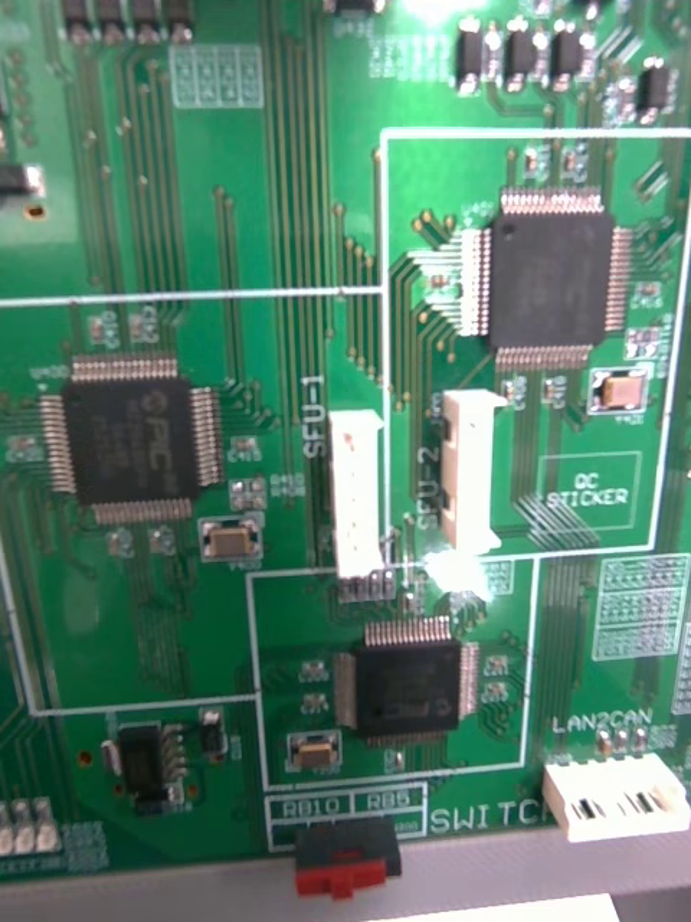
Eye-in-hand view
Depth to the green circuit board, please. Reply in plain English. In this image, the depth of the green circuit board is roughly 4.5 centimetres.
